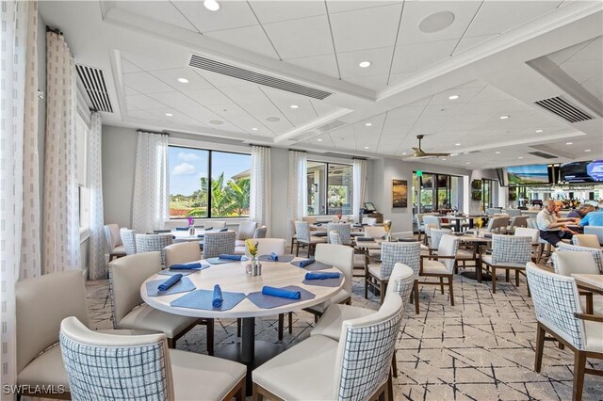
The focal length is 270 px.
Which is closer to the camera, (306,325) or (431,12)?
(431,12)

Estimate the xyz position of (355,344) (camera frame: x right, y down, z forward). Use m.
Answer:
(0.22, 0.59, 1.12)

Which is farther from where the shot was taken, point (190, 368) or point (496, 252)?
point (496, 252)

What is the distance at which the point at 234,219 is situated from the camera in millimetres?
7652

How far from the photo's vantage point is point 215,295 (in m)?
1.71

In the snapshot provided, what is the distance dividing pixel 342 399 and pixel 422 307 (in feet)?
9.72

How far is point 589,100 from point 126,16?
21.8 ft

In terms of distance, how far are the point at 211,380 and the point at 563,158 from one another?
13.8 meters

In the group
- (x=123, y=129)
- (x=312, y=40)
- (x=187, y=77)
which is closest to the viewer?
(x=312, y=40)

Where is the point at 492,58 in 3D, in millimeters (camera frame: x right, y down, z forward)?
(2124, -1579, 3006)

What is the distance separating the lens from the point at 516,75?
11.3ft

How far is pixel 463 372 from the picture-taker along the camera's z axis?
227cm

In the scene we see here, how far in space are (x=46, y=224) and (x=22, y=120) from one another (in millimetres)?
1213

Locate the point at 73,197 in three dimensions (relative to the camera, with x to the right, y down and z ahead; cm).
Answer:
(-252, -4, 298)

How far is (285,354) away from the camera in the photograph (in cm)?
161

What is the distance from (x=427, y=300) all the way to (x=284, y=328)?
223 cm

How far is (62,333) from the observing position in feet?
3.19

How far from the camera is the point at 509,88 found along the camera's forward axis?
382cm

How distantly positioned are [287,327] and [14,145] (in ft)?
9.03

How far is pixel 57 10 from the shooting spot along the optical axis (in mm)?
2383

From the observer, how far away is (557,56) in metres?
3.21

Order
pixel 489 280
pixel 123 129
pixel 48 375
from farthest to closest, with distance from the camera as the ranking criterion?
pixel 123 129
pixel 489 280
pixel 48 375
